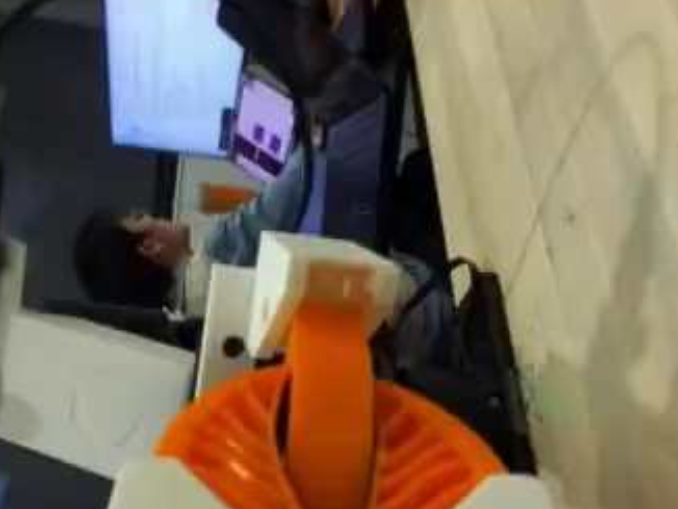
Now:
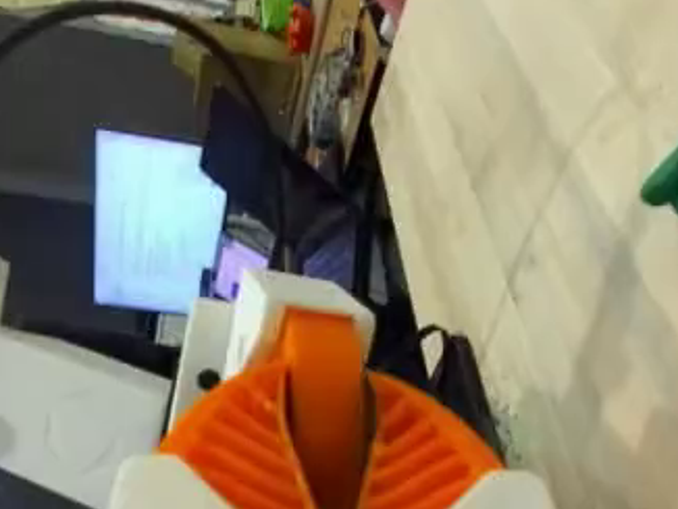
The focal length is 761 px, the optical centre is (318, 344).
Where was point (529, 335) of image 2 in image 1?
[560, 297]
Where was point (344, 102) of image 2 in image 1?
out of view
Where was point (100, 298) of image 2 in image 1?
[118, 136]
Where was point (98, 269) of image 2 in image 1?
[114, 105]
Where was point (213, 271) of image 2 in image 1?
[234, 111]
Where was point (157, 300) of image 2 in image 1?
[176, 140]
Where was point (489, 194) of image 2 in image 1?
[530, 122]
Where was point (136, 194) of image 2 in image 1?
[149, 27]
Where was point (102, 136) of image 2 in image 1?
out of view
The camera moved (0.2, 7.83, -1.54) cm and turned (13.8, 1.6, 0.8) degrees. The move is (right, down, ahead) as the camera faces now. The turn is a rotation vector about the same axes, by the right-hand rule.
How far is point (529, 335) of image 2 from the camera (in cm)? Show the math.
Match in image 1: (560, 297)
Lens distortion: small
Corrected for the turn = (560, 297) rotated by (-13.8, -1.6, -0.8) degrees = (540, 478)
Parallax in y = 478 − 335 = 143 px
Pixels from centre = 478 − 344 = 134 px
Depth = (focal length × move down − pixels from centre × move ahead) / parallax = (761 × 7.83 − 134 × (-1.54)) / 143 = (5958.63 − (-206.36)) / 143 = 6164.99 / 143 = 43.1 cm
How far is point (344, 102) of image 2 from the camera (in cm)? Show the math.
Match in image 1: out of view, so can't triangulate
Estimated depth ≈ 136.1 cm
